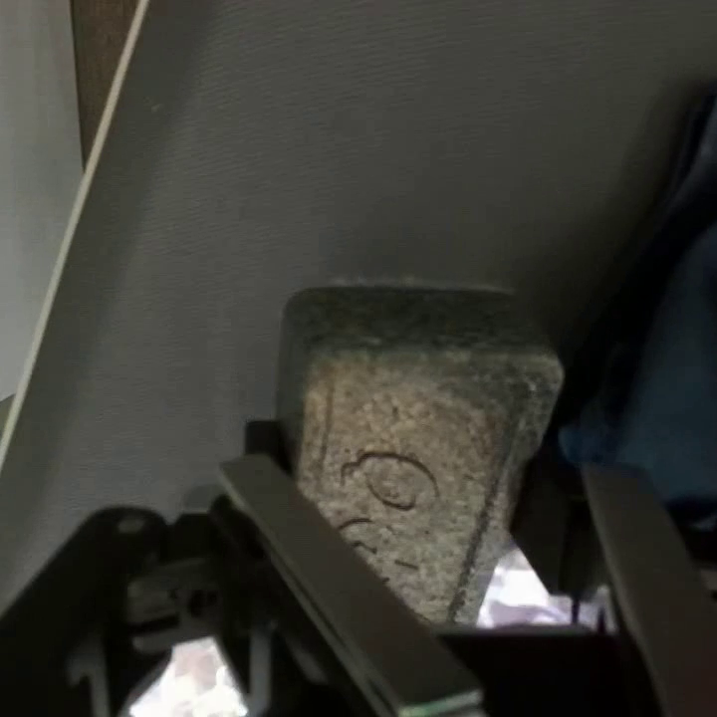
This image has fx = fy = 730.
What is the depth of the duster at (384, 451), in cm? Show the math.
Real span ≈ 4.7 cm
Endpoints: (290, 447), (526, 459)
Apparent span = √((526 - 290)² + (459 - 447)²) = 236 px
Distance = focal length · real span / apparent span = 730 · 4.7 / 236 = 14.5 cm
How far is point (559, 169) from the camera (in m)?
0.221
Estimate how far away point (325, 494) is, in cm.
15.1
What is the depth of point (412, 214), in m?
0.226
